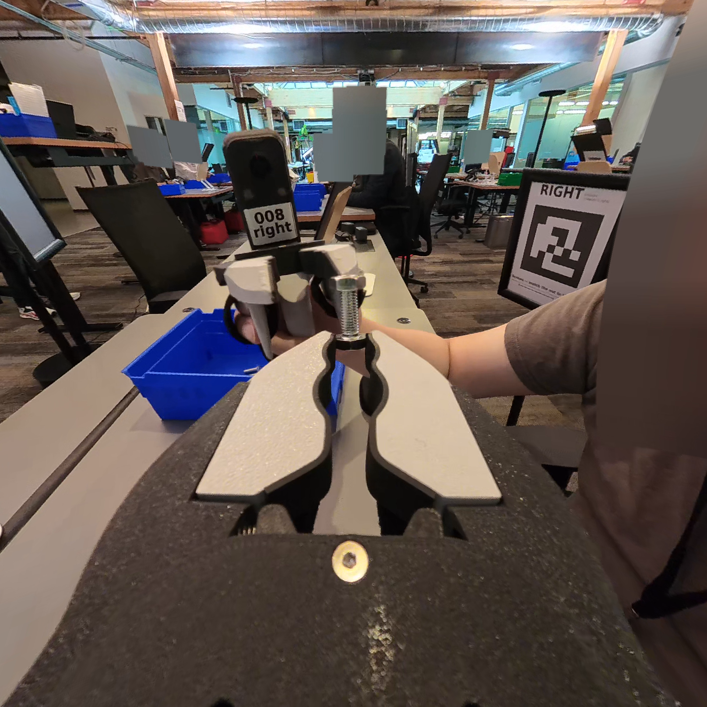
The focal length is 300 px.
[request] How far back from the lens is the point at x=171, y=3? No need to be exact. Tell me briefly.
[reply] The point at x=171, y=3 lies at roughly 407 cm from the camera.
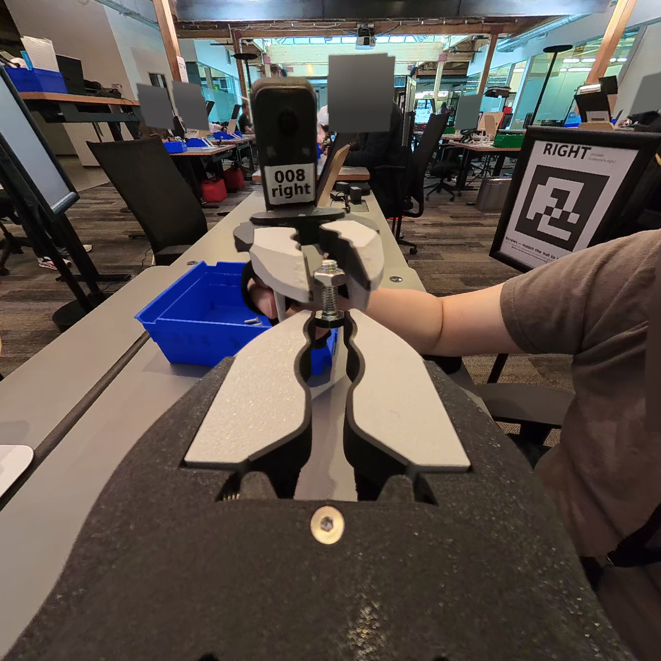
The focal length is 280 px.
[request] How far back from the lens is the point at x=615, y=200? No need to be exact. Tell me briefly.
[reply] The point at x=615, y=200 lies at roughly 52 cm from the camera.
